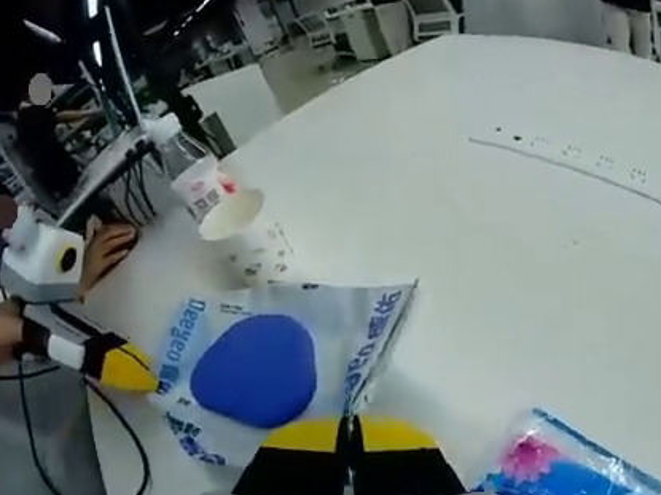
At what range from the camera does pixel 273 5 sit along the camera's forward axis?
419.2 centimetres

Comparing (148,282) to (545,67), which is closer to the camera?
(148,282)

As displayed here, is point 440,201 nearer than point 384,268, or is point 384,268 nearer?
point 384,268

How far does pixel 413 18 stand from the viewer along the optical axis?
93.82 inches

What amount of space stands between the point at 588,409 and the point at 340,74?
4155mm

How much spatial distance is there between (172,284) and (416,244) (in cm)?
29.9

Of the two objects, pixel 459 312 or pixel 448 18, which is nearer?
pixel 459 312

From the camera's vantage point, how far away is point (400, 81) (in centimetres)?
61.1

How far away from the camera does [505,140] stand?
34.7 centimetres

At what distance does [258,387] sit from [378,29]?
3.988 metres

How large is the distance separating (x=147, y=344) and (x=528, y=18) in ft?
3.713

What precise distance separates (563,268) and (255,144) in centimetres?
57.7

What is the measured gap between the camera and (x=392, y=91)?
58.6cm

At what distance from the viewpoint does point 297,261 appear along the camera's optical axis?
0.328 metres

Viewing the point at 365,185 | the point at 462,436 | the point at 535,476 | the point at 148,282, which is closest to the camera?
the point at 535,476

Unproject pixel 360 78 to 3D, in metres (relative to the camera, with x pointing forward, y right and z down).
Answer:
(0.723, 0.067, -0.401)

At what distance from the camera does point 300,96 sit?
137.85 inches

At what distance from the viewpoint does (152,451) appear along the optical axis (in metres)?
0.226

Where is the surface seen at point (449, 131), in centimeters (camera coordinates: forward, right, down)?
(40.3, 15.4, -15.5)

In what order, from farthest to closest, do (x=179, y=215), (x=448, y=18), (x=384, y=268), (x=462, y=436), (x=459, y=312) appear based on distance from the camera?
(x=448, y=18) → (x=179, y=215) → (x=384, y=268) → (x=459, y=312) → (x=462, y=436)

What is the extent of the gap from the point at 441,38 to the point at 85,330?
106.8cm

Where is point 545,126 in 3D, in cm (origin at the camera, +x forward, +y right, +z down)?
(34.1, 26.7, -15.8)

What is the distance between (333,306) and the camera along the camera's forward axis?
0.179 metres
